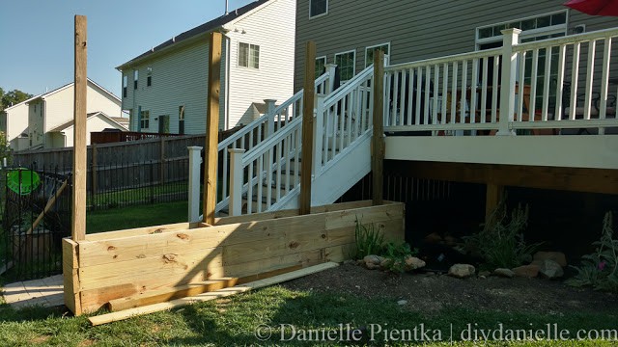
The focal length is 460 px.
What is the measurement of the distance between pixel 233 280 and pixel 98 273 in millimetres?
1140

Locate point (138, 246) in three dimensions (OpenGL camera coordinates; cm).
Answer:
(-134, -57, -362)

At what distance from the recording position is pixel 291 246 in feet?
15.0

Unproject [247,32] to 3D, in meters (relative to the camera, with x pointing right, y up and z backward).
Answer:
(-2.52, 5.81, -18.92)

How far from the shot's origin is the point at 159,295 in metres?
3.70

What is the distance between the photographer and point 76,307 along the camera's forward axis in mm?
3365

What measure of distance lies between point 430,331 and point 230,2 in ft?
72.6

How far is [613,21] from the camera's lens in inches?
263

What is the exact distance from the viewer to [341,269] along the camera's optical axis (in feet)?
15.1

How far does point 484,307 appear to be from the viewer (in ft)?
11.9

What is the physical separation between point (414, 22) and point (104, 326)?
8376 millimetres

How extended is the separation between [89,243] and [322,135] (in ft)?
9.71

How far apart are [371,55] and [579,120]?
666 cm

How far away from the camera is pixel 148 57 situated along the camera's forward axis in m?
23.6

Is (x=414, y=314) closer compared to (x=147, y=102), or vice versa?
(x=414, y=314)

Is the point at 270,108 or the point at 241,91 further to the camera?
the point at 241,91

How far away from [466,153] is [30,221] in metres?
5.58

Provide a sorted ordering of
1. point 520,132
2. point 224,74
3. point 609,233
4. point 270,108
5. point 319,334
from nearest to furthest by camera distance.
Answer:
point 319,334, point 609,233, point 520,132, point 270,108, point 224,74

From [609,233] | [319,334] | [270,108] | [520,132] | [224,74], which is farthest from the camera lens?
[224,74]

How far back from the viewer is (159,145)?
14.3 metres

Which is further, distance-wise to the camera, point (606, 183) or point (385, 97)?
point (385, 97)

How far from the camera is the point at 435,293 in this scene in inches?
155

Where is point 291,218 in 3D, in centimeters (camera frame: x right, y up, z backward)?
(-18, -44, -456)
